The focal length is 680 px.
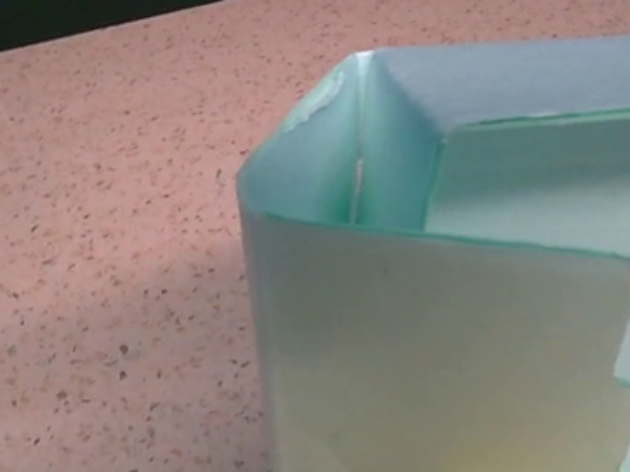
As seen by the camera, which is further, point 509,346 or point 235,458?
point 235,458

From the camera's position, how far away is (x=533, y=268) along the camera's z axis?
0.070m

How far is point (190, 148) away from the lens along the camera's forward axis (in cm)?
34.1

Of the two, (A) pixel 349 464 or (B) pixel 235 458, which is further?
(B) pixel 235 458

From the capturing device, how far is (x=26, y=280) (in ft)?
0.944

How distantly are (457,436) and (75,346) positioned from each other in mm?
206

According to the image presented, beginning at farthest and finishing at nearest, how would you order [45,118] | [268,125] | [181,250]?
[45,118], [268,125], [181,250]

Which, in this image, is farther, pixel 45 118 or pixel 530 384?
pixel 45 118

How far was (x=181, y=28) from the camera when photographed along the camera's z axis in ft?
1.423

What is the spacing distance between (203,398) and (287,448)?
0.499 ft

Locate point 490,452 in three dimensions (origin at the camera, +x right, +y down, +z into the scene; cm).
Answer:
(2.3, 2.8, 8.4)

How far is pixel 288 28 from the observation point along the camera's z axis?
0.418 m

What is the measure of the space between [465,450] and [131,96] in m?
0.338

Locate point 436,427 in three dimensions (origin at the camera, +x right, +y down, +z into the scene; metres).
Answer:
(0.015, 0.024, 0.083)

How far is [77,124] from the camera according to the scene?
370 mm

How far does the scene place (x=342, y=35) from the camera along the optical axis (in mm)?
405

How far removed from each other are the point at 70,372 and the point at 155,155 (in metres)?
0.129

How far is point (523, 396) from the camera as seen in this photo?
0.079m

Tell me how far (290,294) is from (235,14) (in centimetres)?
39.3

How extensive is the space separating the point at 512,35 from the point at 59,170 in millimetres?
254

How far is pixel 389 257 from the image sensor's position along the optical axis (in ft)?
0.236

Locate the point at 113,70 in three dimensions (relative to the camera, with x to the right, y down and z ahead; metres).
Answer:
(-0.117, -0.096, 0.407)

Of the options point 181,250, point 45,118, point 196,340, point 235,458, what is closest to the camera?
point 235,458
